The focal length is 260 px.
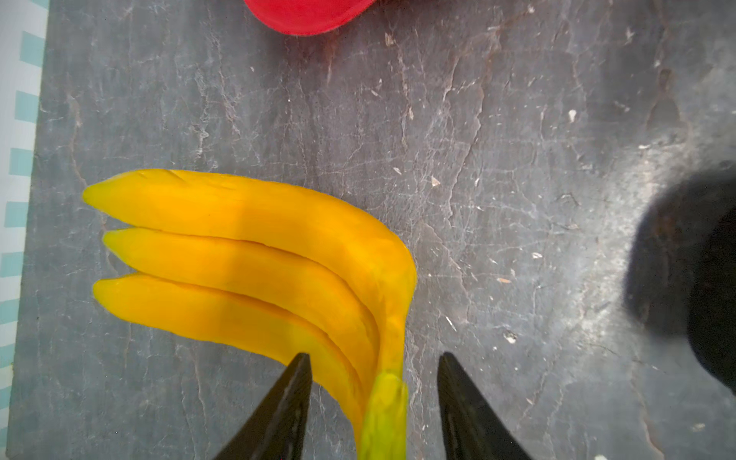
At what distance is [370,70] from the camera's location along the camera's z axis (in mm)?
165

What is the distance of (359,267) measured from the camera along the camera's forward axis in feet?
0.381

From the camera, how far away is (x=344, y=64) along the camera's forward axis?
6.71 inches

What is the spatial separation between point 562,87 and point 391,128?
0.093 m

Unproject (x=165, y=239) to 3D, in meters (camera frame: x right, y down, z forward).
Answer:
(-0.121, 0.009, 0.149)

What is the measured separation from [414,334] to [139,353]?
265mm

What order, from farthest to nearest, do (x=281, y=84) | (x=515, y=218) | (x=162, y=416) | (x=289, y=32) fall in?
(x=162, y=416) > (x=281, y=84) > (x=515, y=218) > (x=289, y=32)

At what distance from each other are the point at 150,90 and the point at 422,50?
23.6cm

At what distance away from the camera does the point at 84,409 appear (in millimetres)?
273

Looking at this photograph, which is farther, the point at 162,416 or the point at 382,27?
the point at 162,416

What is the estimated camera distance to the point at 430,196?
0.517 ft

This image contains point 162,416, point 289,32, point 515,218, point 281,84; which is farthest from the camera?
point 162,416

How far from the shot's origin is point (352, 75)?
0.169 meters

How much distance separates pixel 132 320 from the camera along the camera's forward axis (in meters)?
0.156

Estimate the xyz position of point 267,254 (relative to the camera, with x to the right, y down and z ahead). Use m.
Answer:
(-0.059, 0.017, 0.146)

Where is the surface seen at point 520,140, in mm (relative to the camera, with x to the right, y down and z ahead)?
(82, -43, 142)

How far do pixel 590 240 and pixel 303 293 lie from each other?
0.154 m

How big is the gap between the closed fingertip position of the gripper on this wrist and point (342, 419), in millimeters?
120

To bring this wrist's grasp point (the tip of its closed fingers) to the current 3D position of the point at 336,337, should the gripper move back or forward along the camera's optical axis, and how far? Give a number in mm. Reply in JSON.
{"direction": "forward", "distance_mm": 34}

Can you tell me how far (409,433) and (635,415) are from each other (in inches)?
4.78

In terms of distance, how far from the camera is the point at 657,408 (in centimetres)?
12.9

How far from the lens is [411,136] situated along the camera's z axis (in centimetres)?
16.0

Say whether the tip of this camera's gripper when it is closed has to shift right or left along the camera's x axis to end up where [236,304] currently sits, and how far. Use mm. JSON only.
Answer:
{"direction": "left", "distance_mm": 80}

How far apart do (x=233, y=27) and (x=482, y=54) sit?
0.183 metres

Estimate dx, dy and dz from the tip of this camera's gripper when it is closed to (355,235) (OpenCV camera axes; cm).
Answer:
(-0.7, -4.5, 3.0)

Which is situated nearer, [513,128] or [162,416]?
[513,128]
